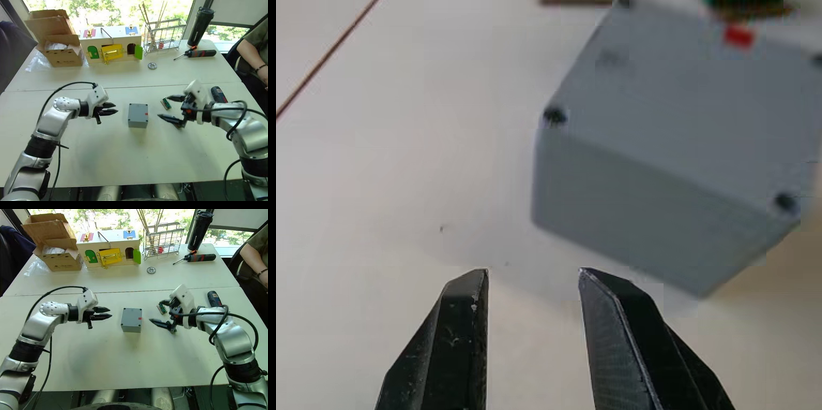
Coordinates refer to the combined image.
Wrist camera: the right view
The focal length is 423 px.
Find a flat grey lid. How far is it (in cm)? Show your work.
Pixel: (707, 92)
Edges: (582, 53), (821, 144)
Apparent size = √((821 - 582)² + (144 - 53)²) = 256 px
Actual size ≈ 7.7 cm
Distance = focal length × actual size / apparent size = 423 × 7.7 / 256 = 12.7 cm
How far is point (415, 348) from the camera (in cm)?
7.1
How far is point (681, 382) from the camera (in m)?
0.06
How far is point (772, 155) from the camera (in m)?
0.12
